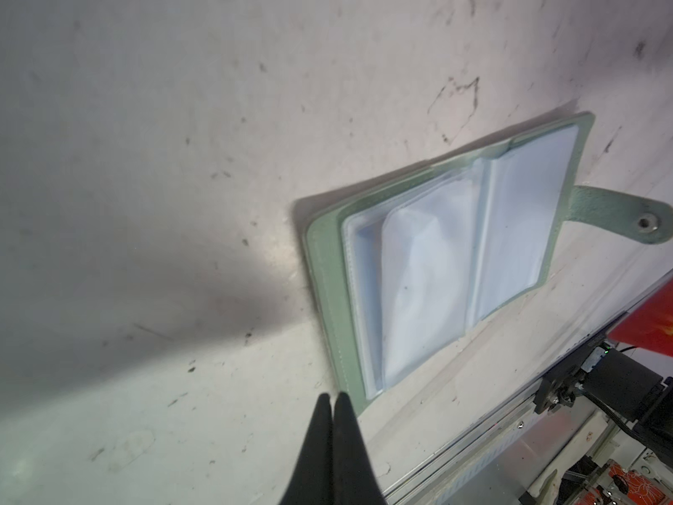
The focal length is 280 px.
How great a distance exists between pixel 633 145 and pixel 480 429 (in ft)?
0.856

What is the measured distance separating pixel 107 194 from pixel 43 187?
11mm

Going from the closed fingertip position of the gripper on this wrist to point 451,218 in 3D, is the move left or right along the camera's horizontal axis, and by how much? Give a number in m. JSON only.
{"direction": "right", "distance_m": 0.048}

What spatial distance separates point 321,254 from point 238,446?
9.2 cm

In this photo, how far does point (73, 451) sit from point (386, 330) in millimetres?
117

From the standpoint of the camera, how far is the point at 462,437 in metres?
0.276

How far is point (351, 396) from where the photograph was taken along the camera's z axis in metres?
0.141

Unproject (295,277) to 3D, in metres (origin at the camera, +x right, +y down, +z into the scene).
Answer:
(-0.015, 0.008, 0.102)

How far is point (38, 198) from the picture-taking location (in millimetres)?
61

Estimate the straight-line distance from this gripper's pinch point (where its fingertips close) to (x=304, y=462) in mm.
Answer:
30

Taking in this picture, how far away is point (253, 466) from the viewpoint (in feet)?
0.446

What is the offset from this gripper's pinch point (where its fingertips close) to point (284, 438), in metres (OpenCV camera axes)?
(-0.025, 0.035, 0.043)

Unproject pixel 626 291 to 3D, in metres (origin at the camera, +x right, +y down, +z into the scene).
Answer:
(0.351, 0.044, 0.344)

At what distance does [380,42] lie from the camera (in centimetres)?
8.0

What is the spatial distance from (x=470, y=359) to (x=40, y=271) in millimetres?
221

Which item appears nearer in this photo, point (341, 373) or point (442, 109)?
point (442, 109)

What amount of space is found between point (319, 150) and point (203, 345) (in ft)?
0.235

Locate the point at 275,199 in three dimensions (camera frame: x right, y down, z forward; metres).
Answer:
(-0.019, -0.015, 0.085)

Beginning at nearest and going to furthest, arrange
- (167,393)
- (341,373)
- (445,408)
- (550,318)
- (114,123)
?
(114,123), (167,393), (341,373), (445,408), (550,318)

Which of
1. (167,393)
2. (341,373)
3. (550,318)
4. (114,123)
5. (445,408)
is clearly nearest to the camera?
(114,123)

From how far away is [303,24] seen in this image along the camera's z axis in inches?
2.75

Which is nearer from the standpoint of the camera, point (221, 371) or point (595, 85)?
point (221, 371)

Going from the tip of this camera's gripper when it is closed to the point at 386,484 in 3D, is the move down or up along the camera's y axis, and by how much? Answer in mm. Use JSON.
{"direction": "down", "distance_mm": 119}

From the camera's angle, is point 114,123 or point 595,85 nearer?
point 114,123

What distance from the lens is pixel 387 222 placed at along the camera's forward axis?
0.105 m

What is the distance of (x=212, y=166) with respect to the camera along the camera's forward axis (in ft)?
0.242

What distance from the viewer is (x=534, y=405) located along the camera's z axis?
0.365m
